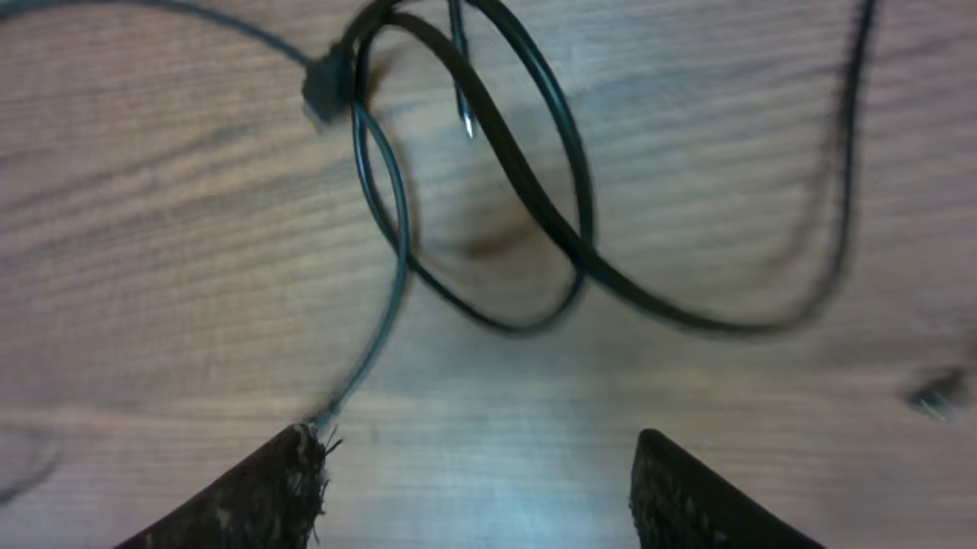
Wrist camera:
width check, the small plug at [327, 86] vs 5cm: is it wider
No.
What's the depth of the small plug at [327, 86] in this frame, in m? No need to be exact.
Around 0.20m.
